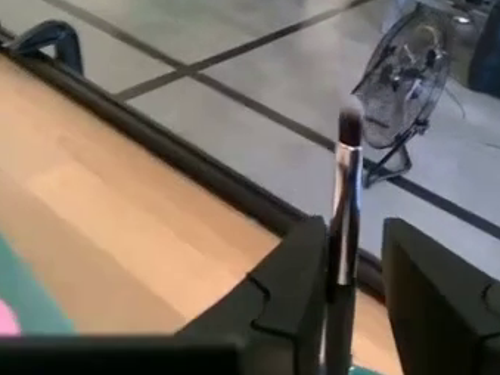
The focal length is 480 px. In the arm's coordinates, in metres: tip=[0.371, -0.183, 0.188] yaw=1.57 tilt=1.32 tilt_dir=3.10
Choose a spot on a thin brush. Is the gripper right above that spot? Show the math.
Thin brush: at (347, 195)
Where the gripper would land: below the image
Error right in the image ≈ -0.006 m
Error up in the image ≈ -0.005 m (measured in the arm's xy plane; from this camera angle, the point appears above the landing spot)
Image right, in the arm's axes = (cos(yaw), sin(yaw)) = (cos(1.57), sin(1.57)) = (0.001, 1.000)
Image up, in the arm's axes = (-sin(yaw), cos(yaw)) = (-1.000, 0.001)
Move = error right × image right + error up × image up = -0.006 × (0.001, 1.000) + (-0.005) × (-1.000, 0.001) = (0.005, -0.006) m
Goal = tip + move = (0.371, -0.183) + (0.005, -0.006) = (0.376, -0.189) m
Length of the move = √(0.005² + (-0.006)²) = 0.008 m
Lined up (within 0.02 m)? 0.008 < 0.02, so yes
